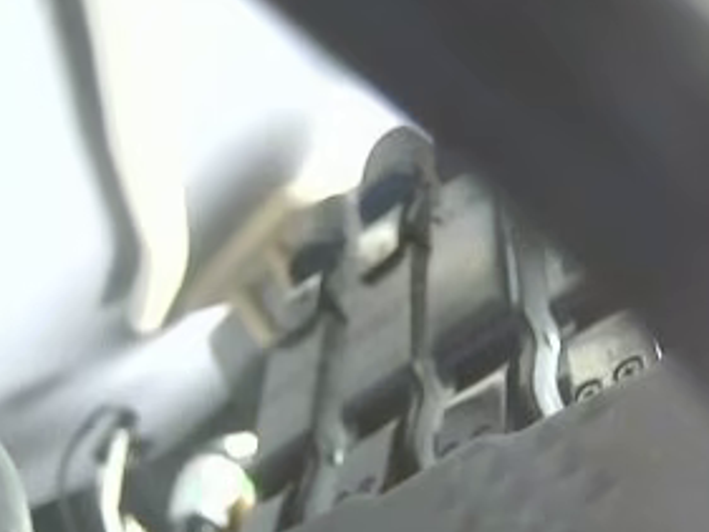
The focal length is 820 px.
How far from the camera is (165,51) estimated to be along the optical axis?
9.87 inches

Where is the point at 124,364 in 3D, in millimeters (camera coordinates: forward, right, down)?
(521, -149, 64)

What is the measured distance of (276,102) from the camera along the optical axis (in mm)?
322

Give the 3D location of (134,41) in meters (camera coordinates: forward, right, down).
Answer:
(0.218, -0.058, -0.059)

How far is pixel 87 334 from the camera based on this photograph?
1.432ft

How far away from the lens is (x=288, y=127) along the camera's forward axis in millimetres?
347

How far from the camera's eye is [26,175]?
0.891ft

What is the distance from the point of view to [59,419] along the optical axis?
0.56 m

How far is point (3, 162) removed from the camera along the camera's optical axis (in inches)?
10.15

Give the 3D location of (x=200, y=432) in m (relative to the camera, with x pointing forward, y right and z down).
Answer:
(0.878, -0.169, 0.183)

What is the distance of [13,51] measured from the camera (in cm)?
21.8

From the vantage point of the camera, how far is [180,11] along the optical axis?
0.24 meters
